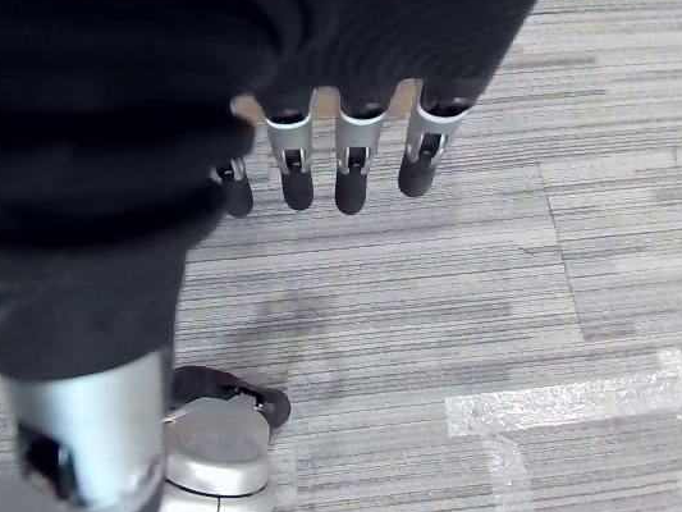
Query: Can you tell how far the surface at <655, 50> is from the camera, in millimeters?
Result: 709 mm.
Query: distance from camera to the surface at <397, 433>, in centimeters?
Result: 53.2 cm.
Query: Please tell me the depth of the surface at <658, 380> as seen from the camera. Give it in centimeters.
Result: 57.3 cm.
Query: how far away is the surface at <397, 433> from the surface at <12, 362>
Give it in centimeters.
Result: 52.9 cm.
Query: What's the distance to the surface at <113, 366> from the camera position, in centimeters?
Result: 7.6 cm.
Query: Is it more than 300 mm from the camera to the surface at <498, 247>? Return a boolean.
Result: True
